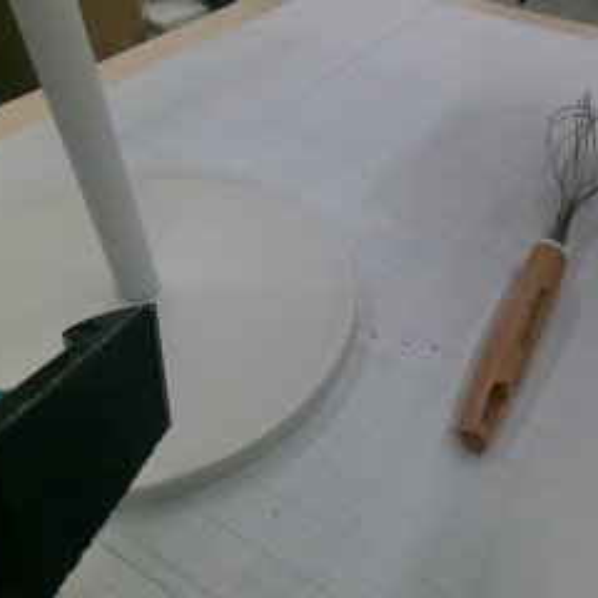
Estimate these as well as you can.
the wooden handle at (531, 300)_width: 2.0 cm
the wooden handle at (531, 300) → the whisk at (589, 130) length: 23.4 cm
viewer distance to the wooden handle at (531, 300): 25.9 cm
